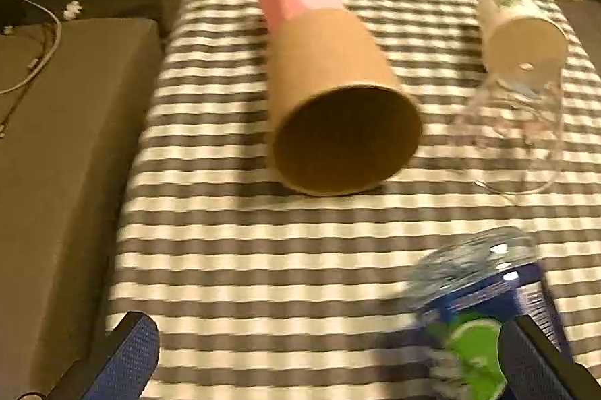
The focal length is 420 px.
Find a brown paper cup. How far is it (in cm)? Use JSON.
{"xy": [344, 123], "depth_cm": 26.3}
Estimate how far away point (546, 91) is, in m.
0.297
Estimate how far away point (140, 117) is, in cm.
67.0
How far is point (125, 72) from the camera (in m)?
0.606
